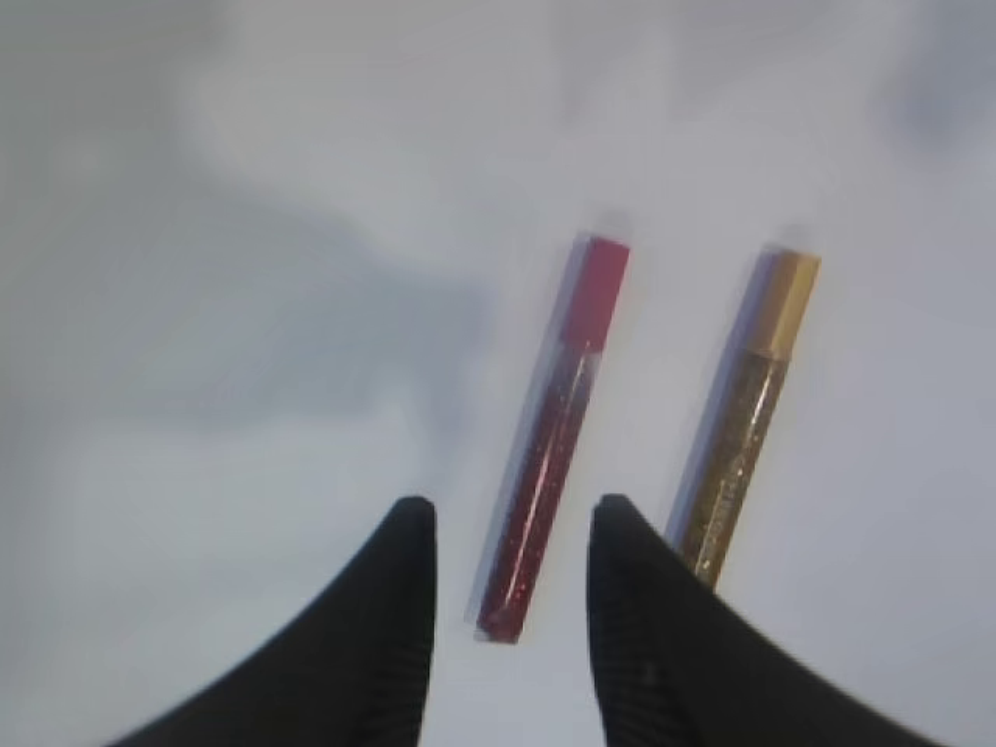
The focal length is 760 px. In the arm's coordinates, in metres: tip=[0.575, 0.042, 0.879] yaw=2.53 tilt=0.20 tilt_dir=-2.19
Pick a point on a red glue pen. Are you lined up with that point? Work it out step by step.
Red glue pen: pixel (553, 438)
Going straight down, the gripper lands at: (508, 390)
Offset right in the image ~ 0.014 m
Offset up in the image ~ -0.012 m
Image right, in the arm's axes = (cos(yaw), sin(yaw)) = (cos(2.53), sin(2.53)) = (-0.819, 0.574)
Image up, in the arm's axes = (-sin(yaw), cos(yaw)) = (-0.574, -0.819)
Move = offset right * image right + offset up * image up = 0.014 * (-0.819, 0.574) + (-0.012) * (-0.574, -0.819) = (-0.005, 0.018) m
Target = tip + move = (0.575, 0.042) + (-0.005, 0.018) = (0.570, 0.060) m
Length of the move = sqrt((-0.005)**2 + 0.018**2) = 0.019 m
Lined up (within 0.02 m)? 0.019 < 0.02, so yes
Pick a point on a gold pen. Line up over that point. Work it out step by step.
Gold pen: pixel (747, 411)
Going straight down, the gripper lands at: (508, 390)
Offset right in the image ~ 0.070 m
Offset up in the image ~ -0.004 m
Image right, in the arm's axes = (cos(yaw), sin(yaw)) = (cos(2.53), sin(2.53)) = (-0.819, 0.574)
Image up, in the arm's axes = (-sin(yaw), cos(yaw)) = (-0.574, -0.819)
Move = offset right * image right + offset up * image up = 0.070 * (-0.819, 0.574) + (-0.004) * (-0.574, -0.819) = (-0.055, 0.043) m
Target = tip + move = (0.575, 0.042) + (-0.055, 0.043) = (0.520, 0.085) m
Length of the move = sqrt((-0.055)**2 + 0.043**2) = 0.070 m
Lined up to begin with (within 0.02 m)? 0.070 >= 0.02, so no
